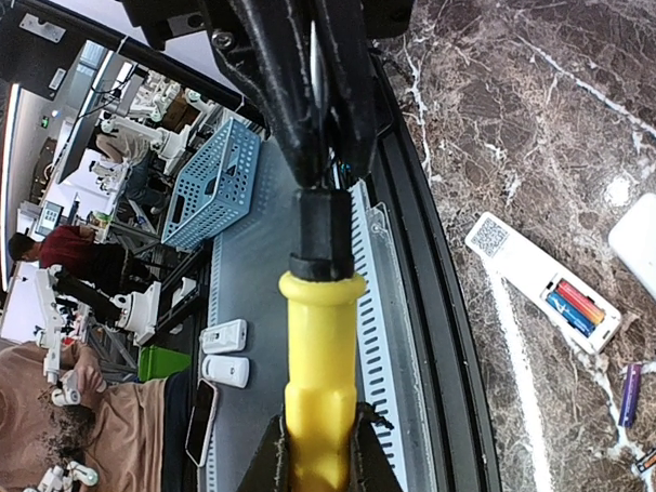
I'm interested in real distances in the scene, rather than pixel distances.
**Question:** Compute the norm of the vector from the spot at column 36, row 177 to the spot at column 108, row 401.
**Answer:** 407.4 cm

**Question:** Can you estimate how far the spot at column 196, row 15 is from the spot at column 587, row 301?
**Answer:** 27.7 cm

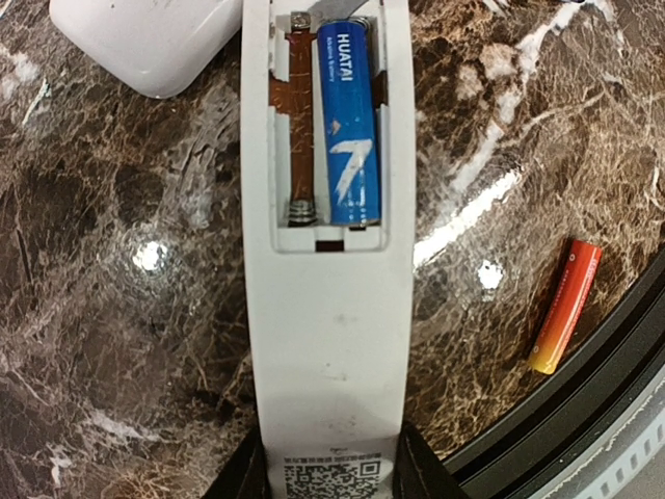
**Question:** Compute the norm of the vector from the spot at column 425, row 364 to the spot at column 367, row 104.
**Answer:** 7.4 cm

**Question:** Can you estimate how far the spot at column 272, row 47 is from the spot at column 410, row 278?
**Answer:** 5.7 cm

